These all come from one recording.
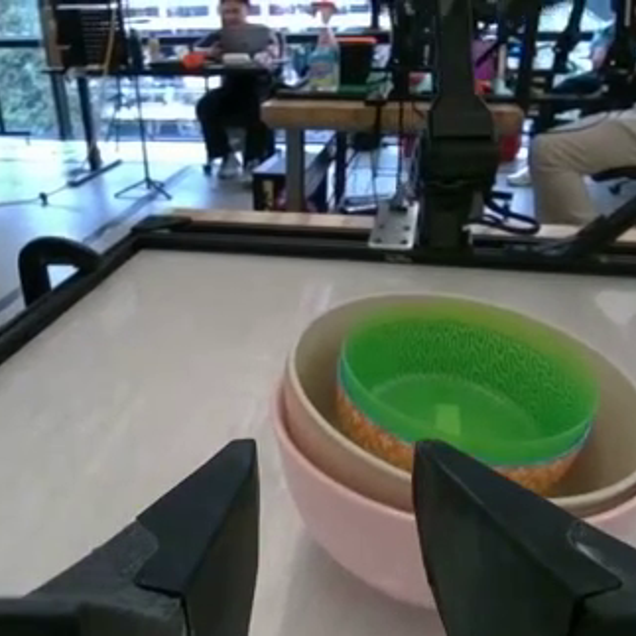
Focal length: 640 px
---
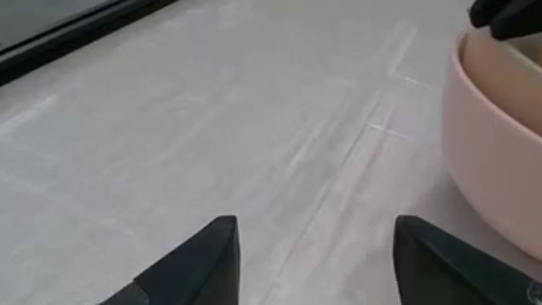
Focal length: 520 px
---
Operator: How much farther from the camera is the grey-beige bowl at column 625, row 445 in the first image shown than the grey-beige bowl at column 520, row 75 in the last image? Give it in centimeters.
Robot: 6.6
